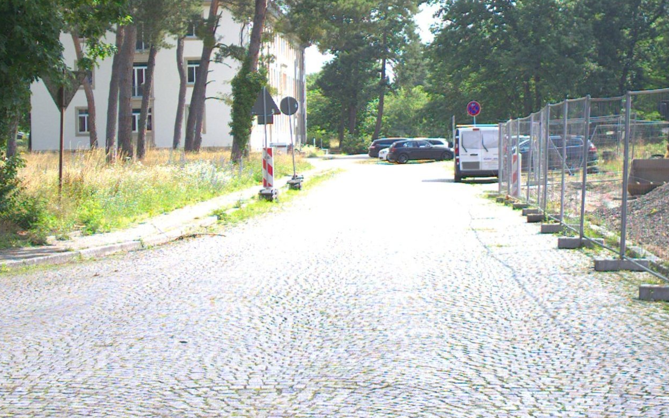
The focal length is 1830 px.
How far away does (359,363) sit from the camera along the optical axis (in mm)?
12488

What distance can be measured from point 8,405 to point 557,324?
5841mm

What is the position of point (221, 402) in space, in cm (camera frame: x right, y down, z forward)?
(-67, 114, 1081)

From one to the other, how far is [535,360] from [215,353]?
7.51 ft

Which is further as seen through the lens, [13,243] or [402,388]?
[13,243]

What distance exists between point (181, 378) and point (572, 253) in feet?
39.9

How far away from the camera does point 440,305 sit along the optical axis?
1665 cm

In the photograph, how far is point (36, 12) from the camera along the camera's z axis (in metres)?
26.6

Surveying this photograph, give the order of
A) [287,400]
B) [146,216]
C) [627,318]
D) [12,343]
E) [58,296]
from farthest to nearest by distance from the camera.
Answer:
[146,216] → [58,296] → [627,318] → [12,343] → [287,400]

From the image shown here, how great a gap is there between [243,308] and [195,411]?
6310 mm

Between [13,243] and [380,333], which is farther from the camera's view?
[13,243]

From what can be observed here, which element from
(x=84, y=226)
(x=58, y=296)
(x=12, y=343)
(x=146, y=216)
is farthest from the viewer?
(x=146, y=216)

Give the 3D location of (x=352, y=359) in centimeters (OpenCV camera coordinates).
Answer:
(13, 104, 1278)

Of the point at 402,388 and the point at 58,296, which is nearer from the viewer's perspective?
the point at 402,388

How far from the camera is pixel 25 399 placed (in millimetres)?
11005

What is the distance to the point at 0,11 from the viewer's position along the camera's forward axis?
81.7ft

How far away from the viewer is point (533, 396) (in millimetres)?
11039

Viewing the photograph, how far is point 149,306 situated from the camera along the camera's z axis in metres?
17.0

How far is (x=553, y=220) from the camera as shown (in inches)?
1219

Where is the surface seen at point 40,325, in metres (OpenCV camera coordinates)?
(-2.51, 0.99, 15.52)

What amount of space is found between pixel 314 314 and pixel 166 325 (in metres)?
1.50

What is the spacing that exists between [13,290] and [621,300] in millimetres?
6722

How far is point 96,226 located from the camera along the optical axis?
2983cm
